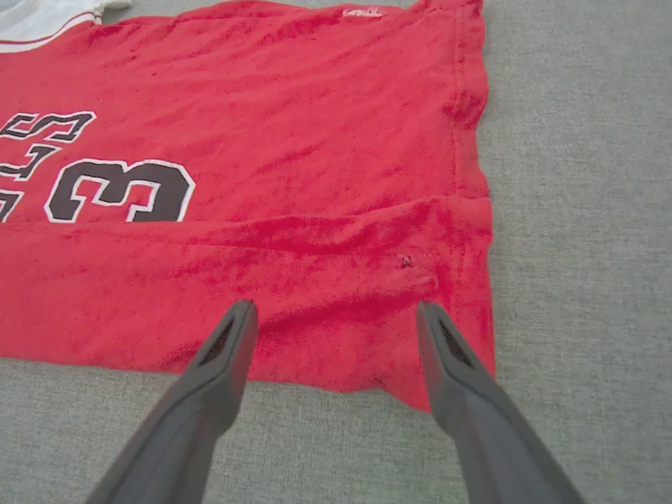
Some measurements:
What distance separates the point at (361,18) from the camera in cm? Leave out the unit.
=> 26.6
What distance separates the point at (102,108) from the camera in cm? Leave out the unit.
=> 26.4
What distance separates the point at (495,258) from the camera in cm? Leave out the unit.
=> 17.4
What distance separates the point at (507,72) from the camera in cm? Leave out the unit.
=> 23.9
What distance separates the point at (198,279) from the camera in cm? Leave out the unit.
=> 18.8
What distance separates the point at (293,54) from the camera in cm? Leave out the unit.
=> 26.3
